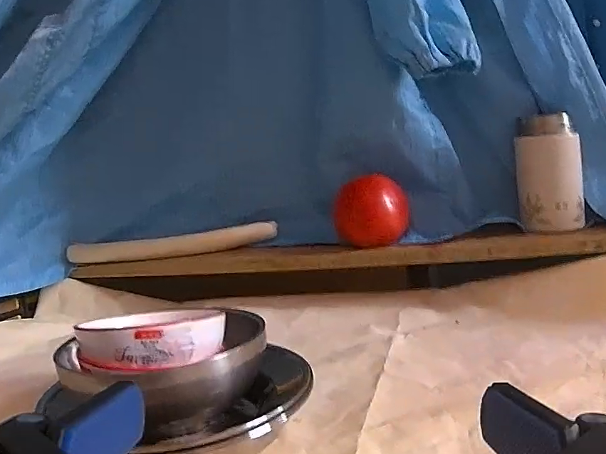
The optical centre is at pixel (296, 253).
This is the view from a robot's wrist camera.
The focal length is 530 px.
Suppose the camera sits at the origin with axes x right, y up, z forward. Where, in cm, is the red ball?
(5.3, 4.4, 47.5)
Relative to the camera, what is the 3D location of the metal lid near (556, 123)? Give three values in cm along the axes x right, y up, z forward.
(22.7, 12.6, 44.3)
